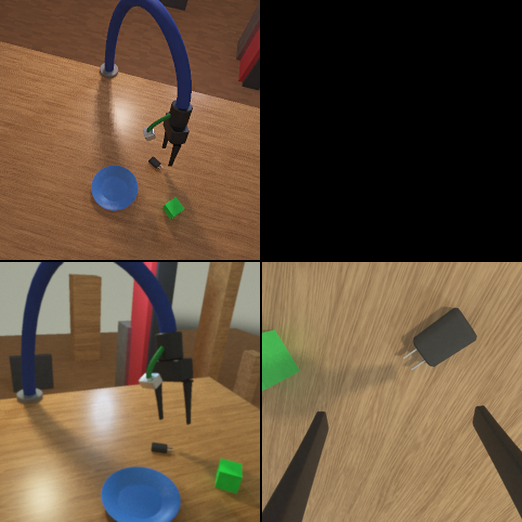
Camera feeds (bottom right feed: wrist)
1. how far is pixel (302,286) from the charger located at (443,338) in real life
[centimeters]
14.6 cm
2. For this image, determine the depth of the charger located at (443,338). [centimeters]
19.0 cm
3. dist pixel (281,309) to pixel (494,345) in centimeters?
21.0 cm
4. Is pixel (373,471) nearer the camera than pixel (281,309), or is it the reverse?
pixel (281,309)
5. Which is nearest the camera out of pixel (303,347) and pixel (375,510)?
pixel (303,347)
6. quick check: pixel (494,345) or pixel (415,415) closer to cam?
pixel (494,345)
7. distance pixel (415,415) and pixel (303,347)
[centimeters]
14.2 cm
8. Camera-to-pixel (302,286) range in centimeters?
22.4 cm
